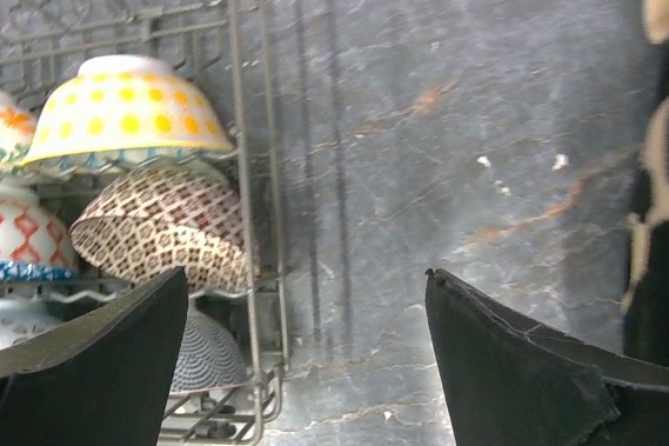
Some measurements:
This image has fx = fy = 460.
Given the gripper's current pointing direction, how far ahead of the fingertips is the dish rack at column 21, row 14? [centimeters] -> 30.0
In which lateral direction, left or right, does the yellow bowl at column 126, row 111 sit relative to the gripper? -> left
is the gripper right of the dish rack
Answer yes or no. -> yes
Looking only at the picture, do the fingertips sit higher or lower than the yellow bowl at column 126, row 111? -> lower
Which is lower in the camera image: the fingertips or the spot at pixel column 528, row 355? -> the spot at pixel column 528, row 355
